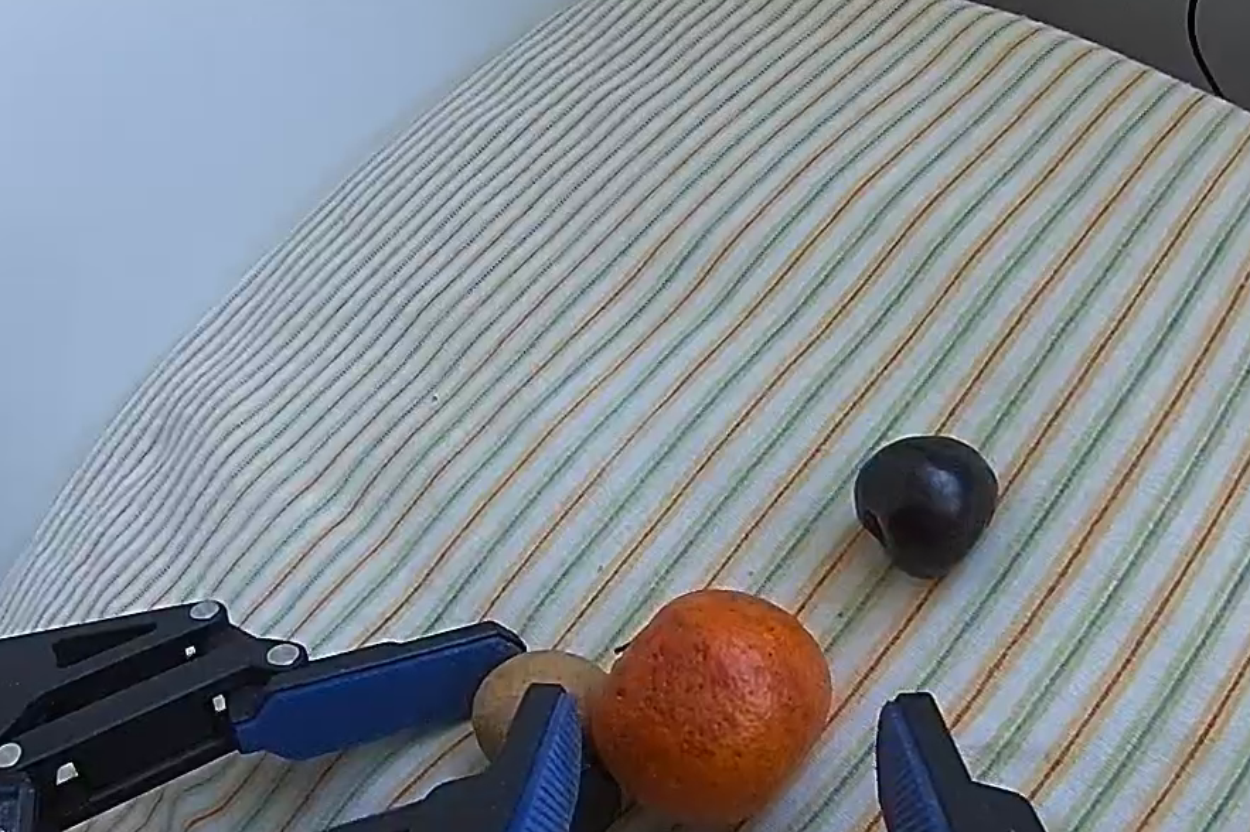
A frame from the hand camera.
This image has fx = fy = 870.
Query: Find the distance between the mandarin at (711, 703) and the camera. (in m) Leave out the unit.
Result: 0.122
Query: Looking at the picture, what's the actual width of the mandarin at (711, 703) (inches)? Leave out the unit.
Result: 1.2
